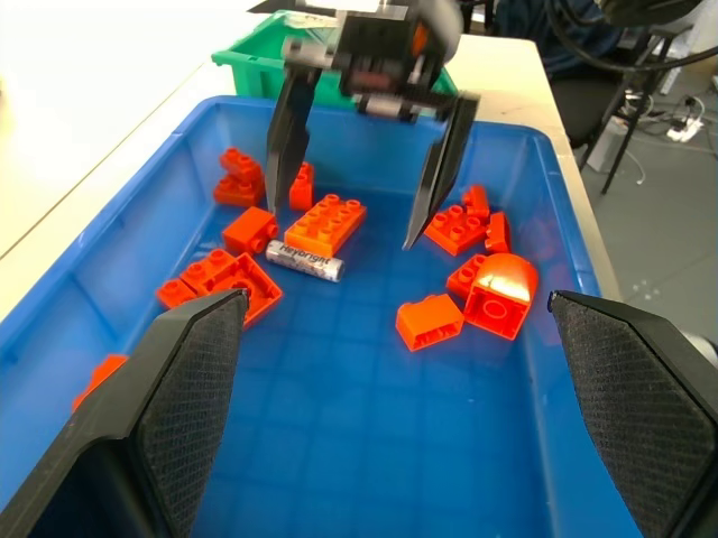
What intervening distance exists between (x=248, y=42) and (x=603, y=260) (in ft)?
1.038

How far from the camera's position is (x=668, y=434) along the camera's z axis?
0.205 feet

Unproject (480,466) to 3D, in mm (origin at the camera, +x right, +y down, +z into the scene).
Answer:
(51, 82, 184)

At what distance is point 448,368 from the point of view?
0.216 meters

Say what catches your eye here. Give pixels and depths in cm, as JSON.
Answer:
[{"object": "long orange brick", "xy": [327, 223], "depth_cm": 26.6}]

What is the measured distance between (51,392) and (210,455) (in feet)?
0.446

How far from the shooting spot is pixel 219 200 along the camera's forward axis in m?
0.300

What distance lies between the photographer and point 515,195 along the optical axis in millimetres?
291

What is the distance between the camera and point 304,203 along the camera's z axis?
0.294 meters

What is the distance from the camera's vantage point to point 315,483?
0.581ft

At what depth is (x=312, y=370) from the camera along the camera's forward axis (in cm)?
21.3

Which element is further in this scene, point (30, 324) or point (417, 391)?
point (417, 391)

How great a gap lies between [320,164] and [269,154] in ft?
0.231

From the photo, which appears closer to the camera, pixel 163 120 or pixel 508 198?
pixel 508 198

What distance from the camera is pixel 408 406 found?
7.94 inches

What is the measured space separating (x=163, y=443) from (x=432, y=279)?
21.0 centimetres

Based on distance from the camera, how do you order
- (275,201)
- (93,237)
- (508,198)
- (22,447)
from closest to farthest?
1. (22,447)
2. (93,237)
3. (275,201)
4. (508,198)

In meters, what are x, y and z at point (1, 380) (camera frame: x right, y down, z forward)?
(-0.123, 0.038, 0.150)
